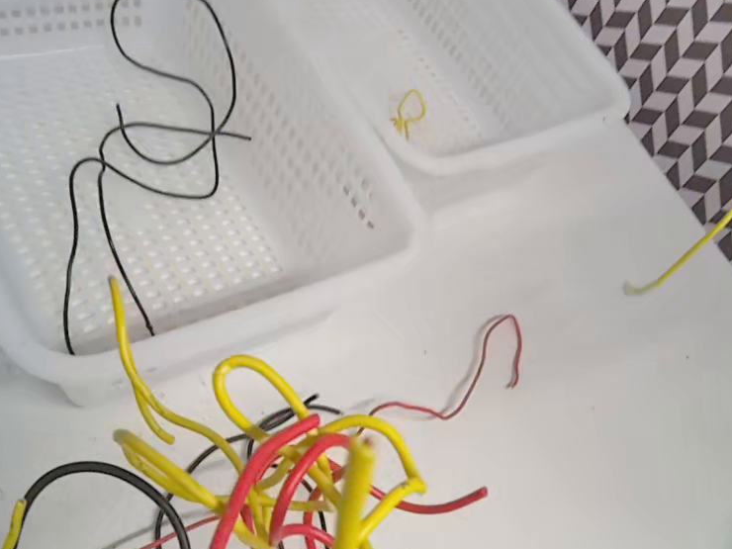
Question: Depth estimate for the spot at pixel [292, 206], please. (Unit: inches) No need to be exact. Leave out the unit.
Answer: 20

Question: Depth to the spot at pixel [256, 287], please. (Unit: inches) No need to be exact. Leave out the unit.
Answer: 20

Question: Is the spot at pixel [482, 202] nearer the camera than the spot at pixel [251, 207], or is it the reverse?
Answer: spot at pixel [251, 207]

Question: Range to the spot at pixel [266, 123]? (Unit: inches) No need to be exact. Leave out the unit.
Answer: 21

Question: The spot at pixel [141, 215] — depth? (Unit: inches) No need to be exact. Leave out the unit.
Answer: 20

